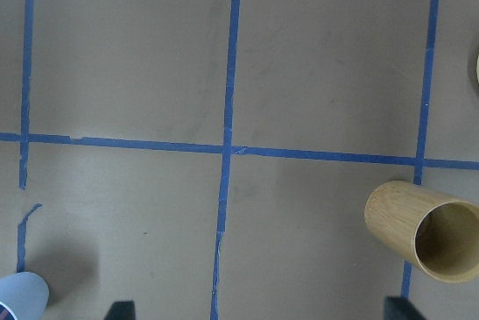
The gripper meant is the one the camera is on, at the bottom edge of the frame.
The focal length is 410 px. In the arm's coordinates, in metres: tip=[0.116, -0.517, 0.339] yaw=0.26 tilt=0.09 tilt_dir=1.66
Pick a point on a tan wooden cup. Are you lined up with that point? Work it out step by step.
Tan wooden cup: at (446, 234)
Spot straight below the gripper: (233, 201)
Error right in the picture ≈ 0.235 m
Error up in the picture ≈ -0.035 m
Picture right, in the arm's axes = (cos(yaw), sin(yaw)) = (cos(0.26), sin(0.26)) = (0.966, 0.257)
Picture up, in the arm's axes = (-sin(yaw), cos(yaw)) = (-0.257, 0.966)
Move = error right * picture right + error up * picture up = 0.235 * (0.966, 0.257) + (-0.035) * (-0.257, 0.966) = (0.236, 0.027) m
Goal = tip + move = (0.116, -0.517) + (0.236, 0.027) = (0.352, -0.490) m
Distance to move = sqrt(0.236^2 + 0.027^2) = 0.238 m
Lined up (within 0.02 m)? 0.238 >= 0.02, so no
